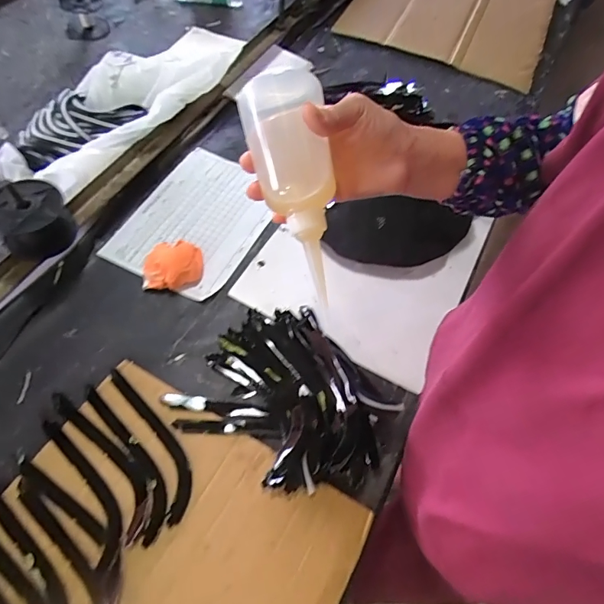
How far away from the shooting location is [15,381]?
1.905 feet

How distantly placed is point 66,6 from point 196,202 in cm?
74.1

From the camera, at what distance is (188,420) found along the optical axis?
22.01 inches

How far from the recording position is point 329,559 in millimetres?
491

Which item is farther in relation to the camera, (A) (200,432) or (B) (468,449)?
(A) (200,432)

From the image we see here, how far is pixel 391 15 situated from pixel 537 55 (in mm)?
367

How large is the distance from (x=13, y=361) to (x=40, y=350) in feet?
0.12

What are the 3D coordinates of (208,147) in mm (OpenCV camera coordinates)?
(-186, -307, 855)

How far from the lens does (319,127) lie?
30.2 centimetres

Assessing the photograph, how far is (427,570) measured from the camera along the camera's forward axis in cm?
57.8

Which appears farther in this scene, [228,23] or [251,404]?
[228,23]

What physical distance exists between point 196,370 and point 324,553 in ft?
0.92

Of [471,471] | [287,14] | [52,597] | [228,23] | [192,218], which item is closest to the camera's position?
[471,471]

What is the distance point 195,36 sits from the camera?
107.3 cm

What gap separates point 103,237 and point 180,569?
0.51 m

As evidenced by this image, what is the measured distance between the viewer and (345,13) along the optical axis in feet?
3.52

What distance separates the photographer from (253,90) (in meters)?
0.31

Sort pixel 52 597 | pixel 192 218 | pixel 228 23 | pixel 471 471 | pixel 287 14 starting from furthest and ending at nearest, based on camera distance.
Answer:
pixel 228 23 > pixel 287 14 > pixel 192 218 > pixel 52 597 > pixel 471 471

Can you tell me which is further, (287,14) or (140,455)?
(287,14)

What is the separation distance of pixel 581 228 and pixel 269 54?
874 millimetres

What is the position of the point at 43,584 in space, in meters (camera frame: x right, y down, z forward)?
(-0.281, 0.307, 0.466)

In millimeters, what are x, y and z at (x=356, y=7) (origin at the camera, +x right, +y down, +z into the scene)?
(139, -751, 1095)

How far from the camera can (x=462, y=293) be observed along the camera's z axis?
0.70 metres
